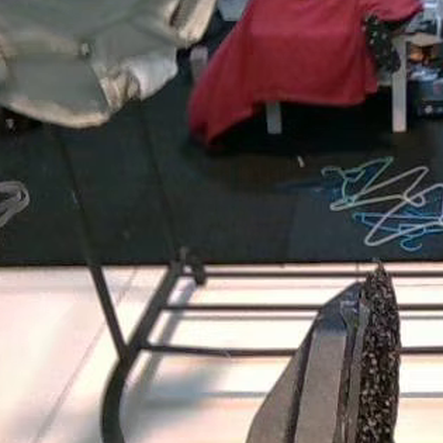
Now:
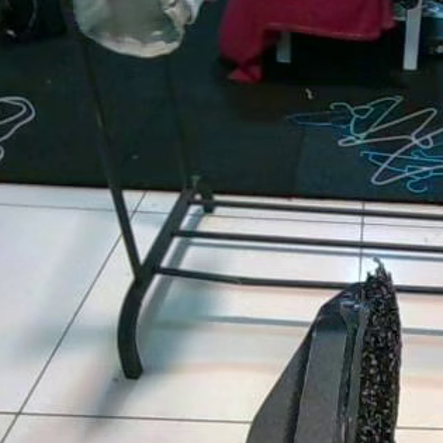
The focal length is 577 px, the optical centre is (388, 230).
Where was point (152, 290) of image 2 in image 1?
[139, 369]
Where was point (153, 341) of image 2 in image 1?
[141, 424]
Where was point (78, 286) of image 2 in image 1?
[64, 370]
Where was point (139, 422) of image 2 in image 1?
out of view
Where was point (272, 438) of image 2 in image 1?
on the gripper
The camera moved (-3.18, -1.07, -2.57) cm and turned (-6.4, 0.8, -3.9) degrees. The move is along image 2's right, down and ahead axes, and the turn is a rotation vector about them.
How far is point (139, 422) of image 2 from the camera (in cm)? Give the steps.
Match in image 1: out of view, so can't triangulate
Depth by eye ≈ 88.8 cm
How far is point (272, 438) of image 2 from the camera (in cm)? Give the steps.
Match in image 1: it moves with the camera, so can't triangulate
Depth by eye ≈ 7.1 cm
